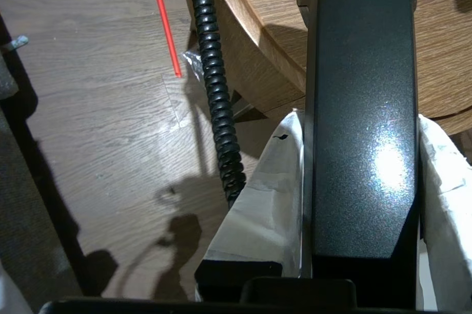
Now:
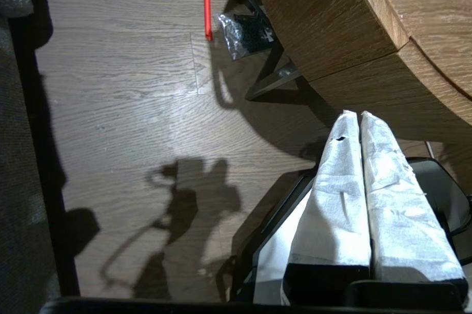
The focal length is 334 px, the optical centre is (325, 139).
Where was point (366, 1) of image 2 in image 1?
[274, 66]
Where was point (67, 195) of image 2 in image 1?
[83, 241]
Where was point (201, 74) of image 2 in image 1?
[179, 109]
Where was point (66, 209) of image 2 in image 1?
[85, 253]
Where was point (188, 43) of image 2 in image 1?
[161, 84]
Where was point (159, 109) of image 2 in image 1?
[148, 149]
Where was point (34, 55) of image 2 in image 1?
[26, 124]
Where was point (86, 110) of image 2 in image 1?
[83, 163]
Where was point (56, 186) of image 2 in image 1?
[71, 235]
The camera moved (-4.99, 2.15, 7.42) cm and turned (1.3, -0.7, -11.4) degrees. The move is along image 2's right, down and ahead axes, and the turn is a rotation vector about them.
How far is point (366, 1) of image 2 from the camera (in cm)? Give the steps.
Match in image 1: (274, 66)
Lens distortion: small
Corrected for the turn = (274, 66) rotated by (-1.3, 0.7, 11.4) degrees = (293, 66)
Disparity in x = 293 - 366 = -73 px
Pixels from centre = 293 - 325 = -32 px
Depth = (focal length * move right - pixels from centre * move ahead) / disparity = (334 * (-4.99) - (-32) * 7.42) / (-73) = (-1666.66 - (-237.44)) / (-73) = -1429.22 / (-73) = 19.6 cm
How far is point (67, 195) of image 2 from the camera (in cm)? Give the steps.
Match in image 1: (83, 241)
Lens distortion: small
Corrected for the turn = (83, 241) rotated by (-1.3, 0.7, 11.4) degrees = (72, 199)
Disparity in x = 72 - 67 = 5 px, too small to triangulate
Depth ~ 63.4 cm
